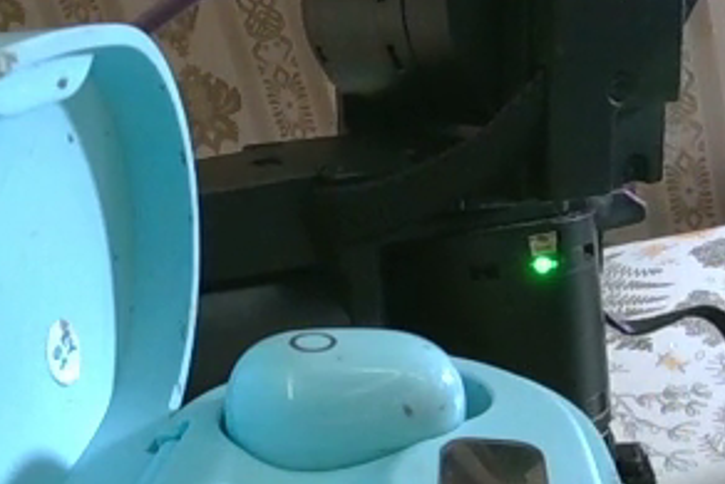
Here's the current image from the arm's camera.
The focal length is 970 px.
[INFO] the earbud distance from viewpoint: 9.0 cm
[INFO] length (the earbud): 2.3 cm
